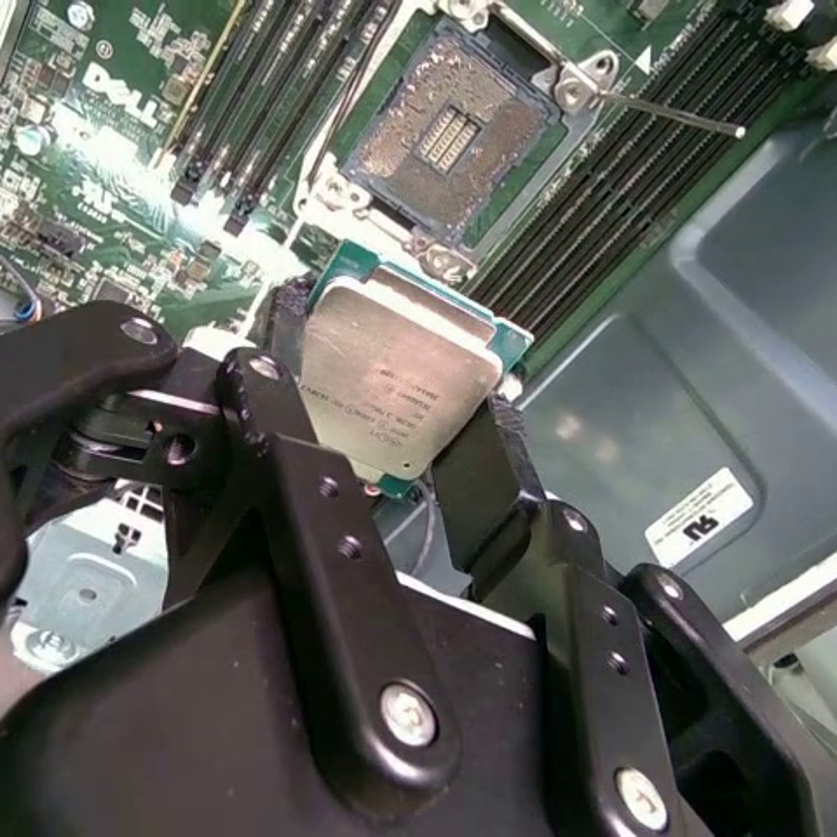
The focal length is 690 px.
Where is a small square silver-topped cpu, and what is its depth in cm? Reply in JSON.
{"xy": [398, 368], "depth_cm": 14.8}
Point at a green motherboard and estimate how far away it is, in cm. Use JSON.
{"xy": [7, 192], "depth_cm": 25.1}
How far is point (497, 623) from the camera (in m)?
0.095
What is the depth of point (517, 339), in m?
0.153
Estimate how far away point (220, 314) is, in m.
0.278
